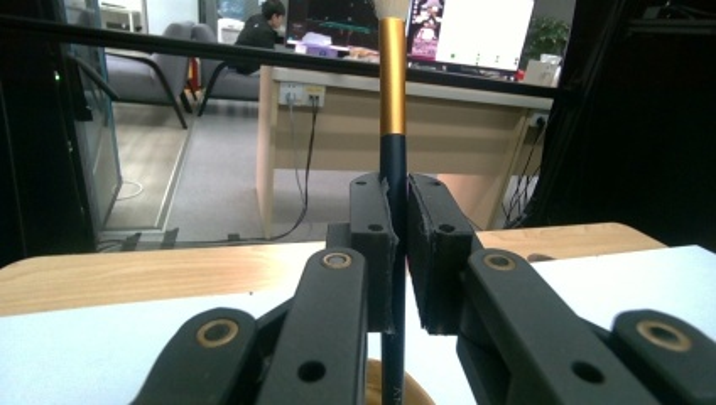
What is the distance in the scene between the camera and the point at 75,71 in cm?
105.3

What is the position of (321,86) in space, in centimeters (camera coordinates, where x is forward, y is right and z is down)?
(139.9, -13.8, -44.2)

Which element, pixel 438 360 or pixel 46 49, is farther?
pixel 46 49

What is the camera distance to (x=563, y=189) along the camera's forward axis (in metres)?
1.40

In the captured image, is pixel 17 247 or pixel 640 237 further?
pixel 17 247

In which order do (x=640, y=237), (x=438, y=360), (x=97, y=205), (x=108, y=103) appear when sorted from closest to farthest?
(x=438, y=360) < (x=640, y=237) < (x=97, y=205) < (x=108, y=103)

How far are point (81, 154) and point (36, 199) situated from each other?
0.593ft

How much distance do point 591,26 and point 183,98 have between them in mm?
3143

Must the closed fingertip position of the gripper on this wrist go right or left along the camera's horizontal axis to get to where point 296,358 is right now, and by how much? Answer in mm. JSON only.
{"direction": "left", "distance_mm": 18}

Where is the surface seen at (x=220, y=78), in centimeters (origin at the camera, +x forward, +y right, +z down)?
(338.5, -127.3, -115.1)

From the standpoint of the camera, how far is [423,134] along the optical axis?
1.64m

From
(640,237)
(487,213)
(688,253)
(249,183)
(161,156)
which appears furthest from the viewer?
(161,156)

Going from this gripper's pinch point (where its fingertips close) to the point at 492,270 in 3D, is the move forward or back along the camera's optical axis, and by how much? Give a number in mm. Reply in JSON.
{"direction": "back", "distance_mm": 41}

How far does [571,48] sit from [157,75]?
2.75 metres

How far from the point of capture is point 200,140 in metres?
2.76

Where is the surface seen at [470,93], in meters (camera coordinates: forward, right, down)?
(1.569, 0.483, -0.468)

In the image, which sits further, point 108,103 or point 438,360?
point 108,103

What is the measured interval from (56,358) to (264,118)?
58.37 inches

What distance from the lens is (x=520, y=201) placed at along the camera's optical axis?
1.85 metres

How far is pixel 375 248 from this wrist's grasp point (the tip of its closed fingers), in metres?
0.03

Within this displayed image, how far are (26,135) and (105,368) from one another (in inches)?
43.05

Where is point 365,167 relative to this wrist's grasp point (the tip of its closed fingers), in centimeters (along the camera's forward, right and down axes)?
(153.1, 2.5, -15.7)

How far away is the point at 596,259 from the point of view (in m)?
0.43

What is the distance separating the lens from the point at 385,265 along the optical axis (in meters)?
0.08

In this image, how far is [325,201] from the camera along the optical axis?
6.759 feet

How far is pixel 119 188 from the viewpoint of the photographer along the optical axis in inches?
68.73

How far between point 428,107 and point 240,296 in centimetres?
144.0
